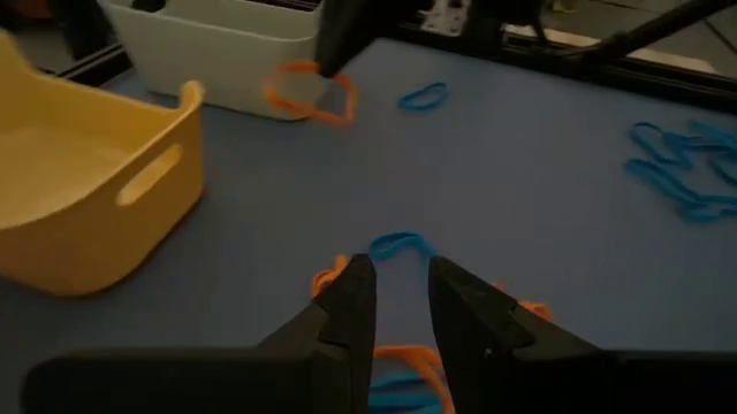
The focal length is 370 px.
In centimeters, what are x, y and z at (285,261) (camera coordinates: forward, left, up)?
(24.6, 5.7, -3.4)

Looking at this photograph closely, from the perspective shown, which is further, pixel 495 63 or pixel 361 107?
pixel 495 63

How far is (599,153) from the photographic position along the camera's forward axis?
371 millimetres

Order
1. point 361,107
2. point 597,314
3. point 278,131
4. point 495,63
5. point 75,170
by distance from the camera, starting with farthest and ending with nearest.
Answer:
point 495,63 > point 361,107 > point 278,131 > point 75,170 > point 597,314

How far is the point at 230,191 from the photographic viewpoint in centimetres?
28.6

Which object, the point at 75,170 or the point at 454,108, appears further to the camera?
the point at 454,108

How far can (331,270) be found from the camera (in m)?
0.242

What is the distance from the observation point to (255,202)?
279 mm

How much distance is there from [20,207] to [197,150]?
12.9 cm

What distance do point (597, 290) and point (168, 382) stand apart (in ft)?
0.927

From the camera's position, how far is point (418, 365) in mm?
202

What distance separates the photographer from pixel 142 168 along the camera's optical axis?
19.4cm

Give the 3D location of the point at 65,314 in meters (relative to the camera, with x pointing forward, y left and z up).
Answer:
(0.206, 0.171, -0.058)

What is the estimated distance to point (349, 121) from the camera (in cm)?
36.6

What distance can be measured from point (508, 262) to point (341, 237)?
0.392 ft

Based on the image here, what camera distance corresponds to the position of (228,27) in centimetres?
43.4

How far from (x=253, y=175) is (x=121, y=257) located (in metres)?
0.117

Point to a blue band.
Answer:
[396,244]
